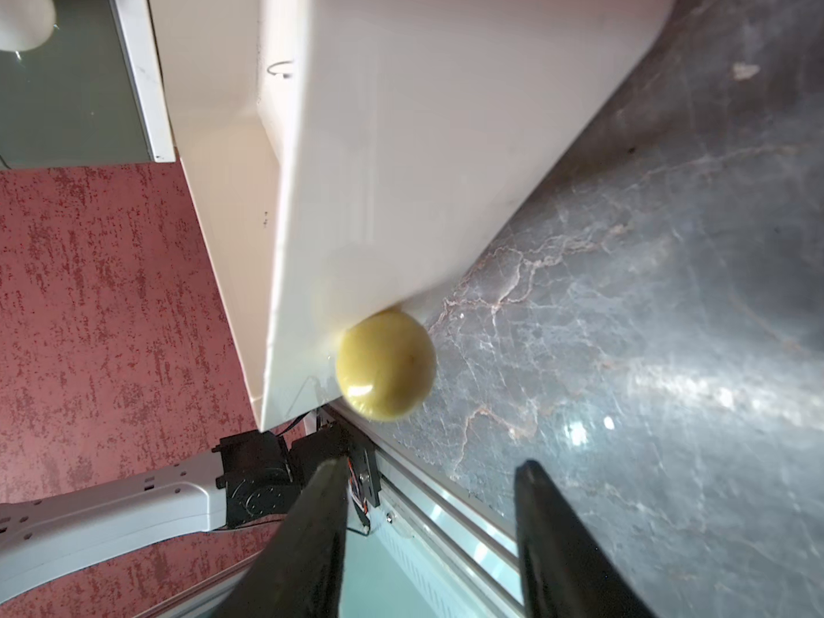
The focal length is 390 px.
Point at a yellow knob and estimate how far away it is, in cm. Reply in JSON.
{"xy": [387, 352], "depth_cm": 10.2}
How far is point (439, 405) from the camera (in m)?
0.289
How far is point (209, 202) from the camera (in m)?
0.224
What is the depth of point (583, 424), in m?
0.176
